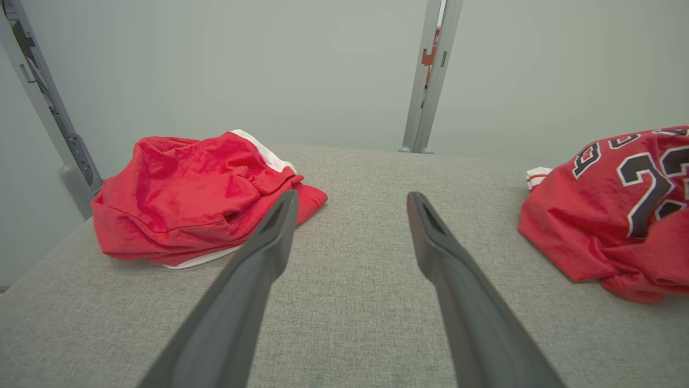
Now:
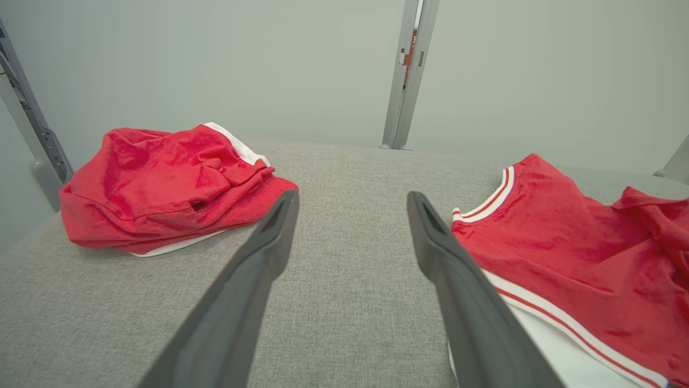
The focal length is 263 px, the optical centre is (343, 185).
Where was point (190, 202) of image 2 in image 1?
[223, 214]
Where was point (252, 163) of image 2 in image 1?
[279, 170]
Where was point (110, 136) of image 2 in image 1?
[140, 145]
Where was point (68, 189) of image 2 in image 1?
[99, 200]
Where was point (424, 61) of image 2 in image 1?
[447, 61]
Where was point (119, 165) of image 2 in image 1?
[149, 175]
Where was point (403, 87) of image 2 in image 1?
[425, 87]
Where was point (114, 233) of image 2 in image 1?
[147, 245]
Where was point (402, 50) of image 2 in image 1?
[424, 51]
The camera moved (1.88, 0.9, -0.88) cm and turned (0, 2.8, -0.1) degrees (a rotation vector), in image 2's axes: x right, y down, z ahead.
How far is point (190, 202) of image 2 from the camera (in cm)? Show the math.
In image 1: (223, 214)
Lens distortion: small
With the camera's turn undone = (223, 214) rotated by (0, -2.8, 0.1) degrees = (207, 214)
Parallax in x = 207 - 190 = 17 px
Pixels from centre = 207 - 343 = -136 px
Depth = (focal length * move right - pixels from centre * move ahead) / parallax = (263 * 1.88 - (-136) * (-0.88)) / 17 = (494.44 - 119.68) / 17 = 374.76 / 17 = 22.0 cm
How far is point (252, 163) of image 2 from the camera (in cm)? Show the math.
In image 1: (279, 170)
Lens distortion: small
With the camera's turn undone = (279, 170) rotated by (0, -2.8, 0.1) degrees = (265, 170)
Parallax in x = 265 - 252 = 13 px
Pixels from centre = 265 - 343 = -78 px
Depth = (focal length * move right - pixels from centre * move ahead) / parallax = (263 * 1.88 - (-78) * (-0.88)) / 13 = (494.44 - 68.64) / 13 = 425.8 / 13 = 32.8 cm
